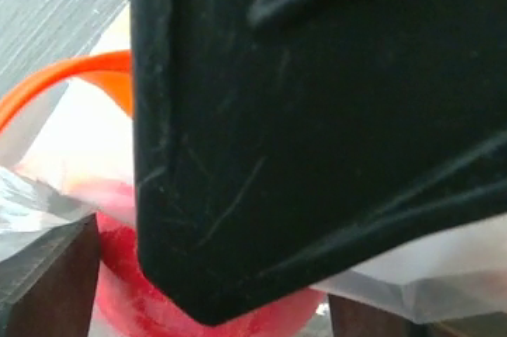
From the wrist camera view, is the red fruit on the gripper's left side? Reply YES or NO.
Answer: YES.
